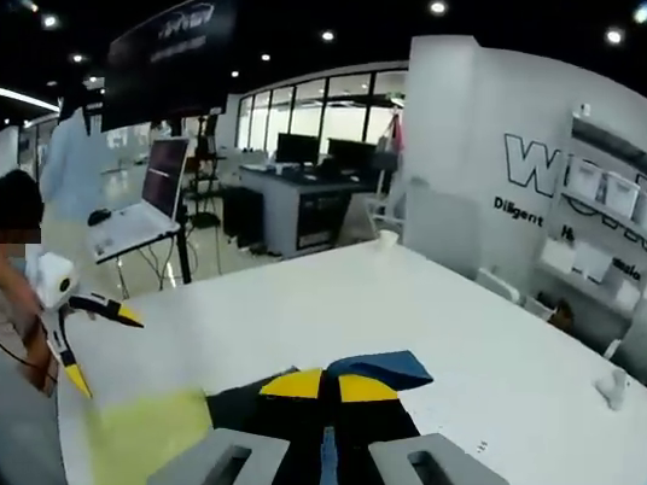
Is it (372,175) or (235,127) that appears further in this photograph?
(235,127)

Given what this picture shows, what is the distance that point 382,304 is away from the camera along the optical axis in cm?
63.2

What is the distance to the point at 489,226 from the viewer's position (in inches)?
81.50

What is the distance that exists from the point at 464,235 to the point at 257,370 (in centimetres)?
111.2

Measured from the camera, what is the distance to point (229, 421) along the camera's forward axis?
0.284m

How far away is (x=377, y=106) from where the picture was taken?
3355mm

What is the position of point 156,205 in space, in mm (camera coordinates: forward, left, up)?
(660, 514, 119)

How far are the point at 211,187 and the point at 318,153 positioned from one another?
2213 mm

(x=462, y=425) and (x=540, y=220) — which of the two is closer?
(x=462, y=425)

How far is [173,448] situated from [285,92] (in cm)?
580.3

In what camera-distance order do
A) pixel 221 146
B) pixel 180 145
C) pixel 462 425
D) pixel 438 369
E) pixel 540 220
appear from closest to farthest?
pixel 462 425 → pixel 438 369 → pixel 180 145 → pixel 540 220 → pixel 221 146

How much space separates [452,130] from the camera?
208.5 cm

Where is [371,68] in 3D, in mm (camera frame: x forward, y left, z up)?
(3112, -699, 2606)

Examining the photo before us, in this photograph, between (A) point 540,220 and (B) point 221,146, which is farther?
(B) point 221,146

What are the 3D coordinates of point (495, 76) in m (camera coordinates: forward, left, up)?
(1.649, -1.644, 1.629)

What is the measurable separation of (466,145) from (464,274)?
5.182 feet

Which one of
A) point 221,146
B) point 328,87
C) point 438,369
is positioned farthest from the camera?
point 221,146

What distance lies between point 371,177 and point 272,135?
137.70 inches

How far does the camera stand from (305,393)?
8.0 cm

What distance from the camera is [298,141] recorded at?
2.797 m

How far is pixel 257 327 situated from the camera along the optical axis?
50.1cm

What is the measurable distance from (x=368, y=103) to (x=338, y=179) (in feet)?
6.198

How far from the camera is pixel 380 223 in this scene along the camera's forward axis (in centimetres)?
211.4
